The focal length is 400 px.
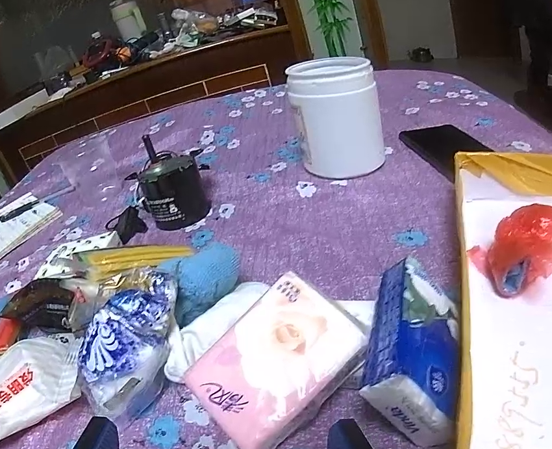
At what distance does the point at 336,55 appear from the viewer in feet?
4.478

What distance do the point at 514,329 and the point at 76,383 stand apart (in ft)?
0.845

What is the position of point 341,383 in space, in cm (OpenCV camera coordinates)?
(3.2, 7.1, 17.2)

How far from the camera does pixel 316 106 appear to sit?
13.91 inches

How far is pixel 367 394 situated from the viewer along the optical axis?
0.143 m

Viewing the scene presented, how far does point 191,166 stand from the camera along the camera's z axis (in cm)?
35.7

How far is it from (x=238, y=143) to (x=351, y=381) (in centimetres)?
40.5

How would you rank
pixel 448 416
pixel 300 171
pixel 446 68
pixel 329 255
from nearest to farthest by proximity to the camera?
pixel 448 416 < pixel 329 255 < pixel 300 171 < pixel 446 68

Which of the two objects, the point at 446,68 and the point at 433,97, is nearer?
the point at 433,97

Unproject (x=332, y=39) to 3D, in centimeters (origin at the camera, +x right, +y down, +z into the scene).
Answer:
(21.8, -67.3, 133.1)

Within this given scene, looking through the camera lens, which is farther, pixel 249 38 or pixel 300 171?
pixel 249 38

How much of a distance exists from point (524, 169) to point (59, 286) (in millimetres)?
369

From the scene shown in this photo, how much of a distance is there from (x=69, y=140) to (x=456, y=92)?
4.069 feet

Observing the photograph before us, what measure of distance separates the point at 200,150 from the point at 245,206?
195 millimetres

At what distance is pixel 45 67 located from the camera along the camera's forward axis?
52.74 inches

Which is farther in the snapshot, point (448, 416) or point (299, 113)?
point (299, 113)

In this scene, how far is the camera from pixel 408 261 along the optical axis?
18.4 cm

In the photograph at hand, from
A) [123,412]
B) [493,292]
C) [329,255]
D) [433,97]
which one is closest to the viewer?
[123,412]

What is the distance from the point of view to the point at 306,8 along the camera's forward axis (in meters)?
1.265

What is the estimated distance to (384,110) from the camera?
0.547 m

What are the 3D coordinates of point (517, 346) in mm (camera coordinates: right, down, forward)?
(136, 57, 185)

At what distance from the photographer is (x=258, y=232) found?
1.080ft

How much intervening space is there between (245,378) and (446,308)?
0.102 m
